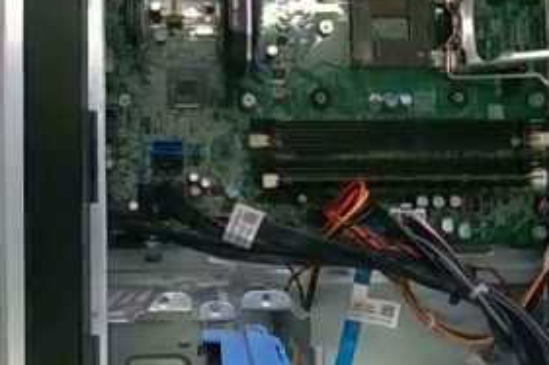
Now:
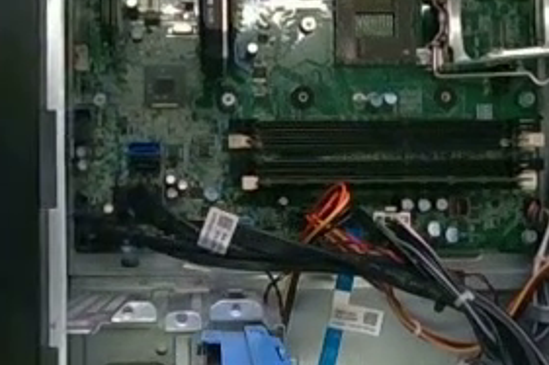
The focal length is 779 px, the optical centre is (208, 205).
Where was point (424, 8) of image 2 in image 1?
[438, 12]
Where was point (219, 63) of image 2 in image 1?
[243, 65]
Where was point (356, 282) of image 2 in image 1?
[374, 276]
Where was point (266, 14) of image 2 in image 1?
[285, 18]
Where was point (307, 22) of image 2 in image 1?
[325, 25]
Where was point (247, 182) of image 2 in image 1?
[268, 180]
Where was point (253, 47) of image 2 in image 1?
[272, 49]
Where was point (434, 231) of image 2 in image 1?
[448, 227]
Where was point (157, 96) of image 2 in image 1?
[180, 97]
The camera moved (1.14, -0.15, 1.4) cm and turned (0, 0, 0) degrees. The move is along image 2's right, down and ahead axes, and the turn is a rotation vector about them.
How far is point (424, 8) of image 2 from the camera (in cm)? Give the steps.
Same point in image 1: (438, 12)
Lens distortion: small
With the camera's turn undone = (438, 12) rotated by (0, 0, 0) degrees = (438, 12)
Shift in x = 438 - 424 = 14 px
Pixels from centre = 438 - 208 = 230 px
Depth = (focal length * move right - pixels from centre * move ahead) / shift = (779 * 1.14 - 230 * 1.4) / 14 = (888.06 - 322) / 14 = 566.06 / 14 = 40.4 cm
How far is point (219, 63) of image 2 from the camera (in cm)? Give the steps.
Same point in image 1: (243, 65)
Lens distortion: small
With the camera's turn undone = (243, 65) rotated by (0, 0, 0) degrees = (243, 65)
Shift in x = 243 - 219 = 24 px
Pixels from centre = 243 - 208 = 35 px
Depth = (focal length * move right - pixels from centre * move ahead) / shift = (779 * 1.14 - 35 * 1.4) / 24 = (888.06 - 49) / 24 = 839.06 / 24 = 35.0 cm
